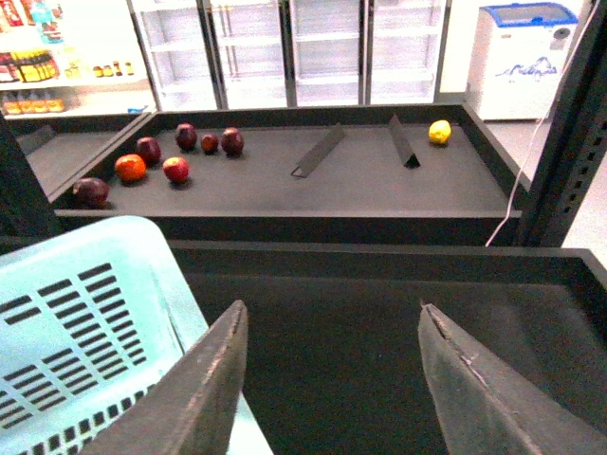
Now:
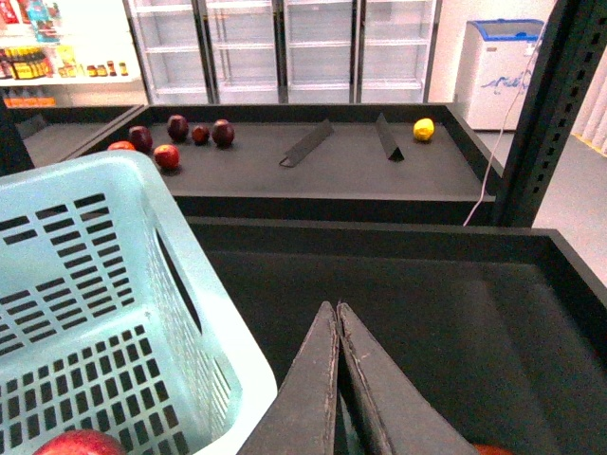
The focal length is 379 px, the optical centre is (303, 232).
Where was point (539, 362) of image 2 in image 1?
[576, 400]
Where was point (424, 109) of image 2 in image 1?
[439, 109]
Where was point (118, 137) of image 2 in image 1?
[126, 149]
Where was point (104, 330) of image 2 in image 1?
[116, 392]
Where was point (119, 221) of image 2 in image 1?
[127, 287]
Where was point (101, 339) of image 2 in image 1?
[114, 402]
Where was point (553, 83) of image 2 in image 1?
[589, 98]
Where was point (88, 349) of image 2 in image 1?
[100, 414]
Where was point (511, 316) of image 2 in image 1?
[543, 346]
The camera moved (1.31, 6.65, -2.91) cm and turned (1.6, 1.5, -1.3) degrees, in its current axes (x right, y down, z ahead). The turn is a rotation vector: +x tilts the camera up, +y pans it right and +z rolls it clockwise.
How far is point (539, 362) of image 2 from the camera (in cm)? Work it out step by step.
Match in image 1: (576, 400)
Lens distortion: small
With the camera's turn undone = (576, 400) rotated by (-1.6, -1.5, 1.3) degrees = (561, 416)
Parallax in y = 416 − 362 = 54 px
Pixels from centre = 416 − 232 = 184 px
Depth = (focal length × move down − pixels from centre × move ahead) / parallax = (379 × 6.65 − 184 × (-2.91)) / 54 = (2520.35 − (-535.44)) / 54 = 3055.79 / 54 = 56.6 cm
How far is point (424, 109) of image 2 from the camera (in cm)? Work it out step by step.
Match in image 1: (439, 109)
Lens distortion: small
With the camera's turn undone = (439, 109) rotated by (-1.6, -1.5, 1.3) degrees = (429, 125)
Parallax in y = 125 − 109 = 16 px
Pixels from centre = 125 − 232 = -107 px
Depth = (focal length × move down − pixels from centre × move ahead) / parallax = (379 × 6.65 − (-107) × (-2.91)) / 16 = (2520.35 − 311.37) / 16 = 2208.98 / 16 = 138.1 cm
